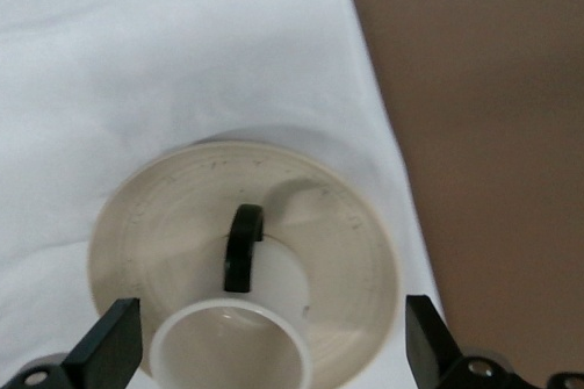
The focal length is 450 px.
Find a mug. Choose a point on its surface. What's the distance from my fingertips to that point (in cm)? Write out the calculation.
Where the fingertips would meet: pixel (274, 304), depth ≈ 16.4 cm
Mug: pixel (231, 362), depth ≈ 32.9 cm
Ahead = object depth - fingertip depth = 32.9 - 16.4 = 16.5 cm
Right of the fingertips ≈ -4.2 cm
Down from the fingertips ≈ 10.4 cm
Straight-line distance = sqrt(ahead^2 + right^2 + down^2) = sqrt(16.5^2 + (-4.2)^2 + 10.4^2) = 20.0 cm
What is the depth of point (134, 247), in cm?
34.2
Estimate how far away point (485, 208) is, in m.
0.33
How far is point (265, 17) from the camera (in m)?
0.29
